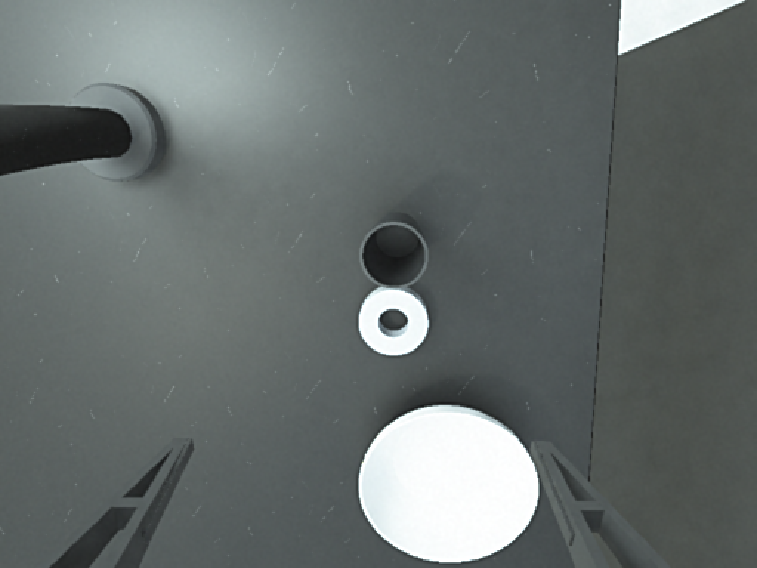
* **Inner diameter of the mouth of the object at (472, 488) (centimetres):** 18
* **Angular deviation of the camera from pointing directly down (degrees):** 17
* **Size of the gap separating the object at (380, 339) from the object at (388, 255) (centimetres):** 3
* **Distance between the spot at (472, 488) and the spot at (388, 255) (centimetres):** 29
